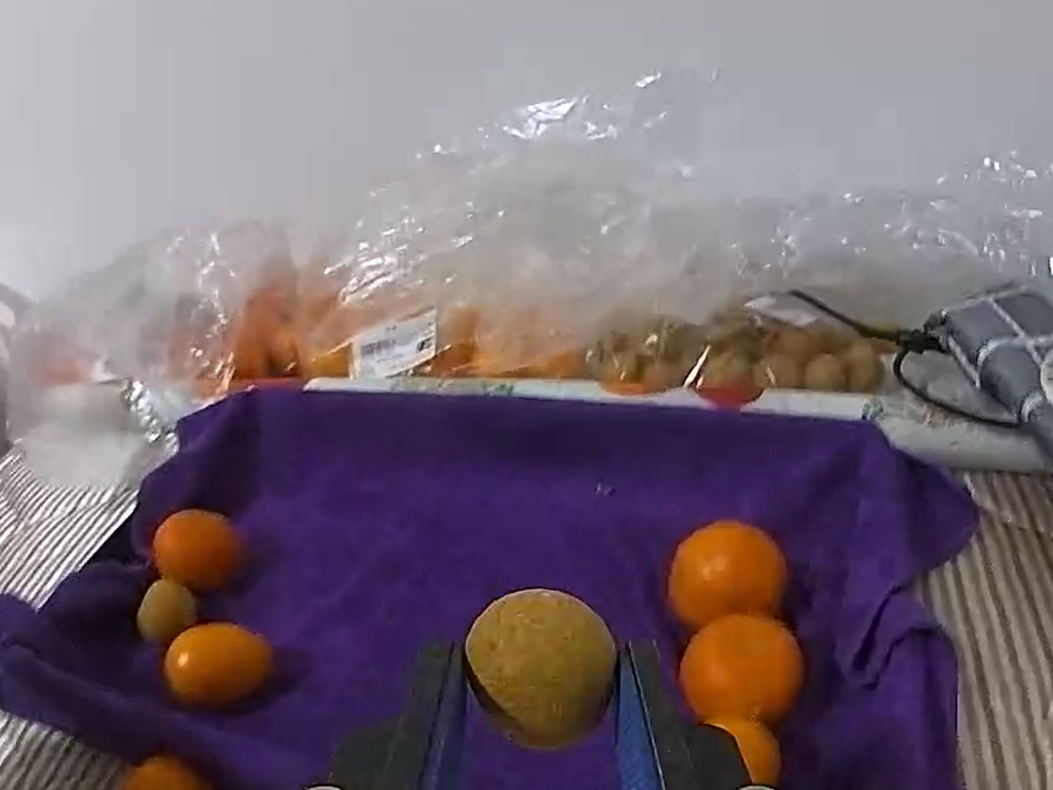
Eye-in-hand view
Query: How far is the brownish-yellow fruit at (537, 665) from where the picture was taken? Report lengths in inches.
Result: Around 4.3in.
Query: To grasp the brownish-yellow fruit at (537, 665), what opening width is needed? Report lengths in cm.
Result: About 2.3cm across.
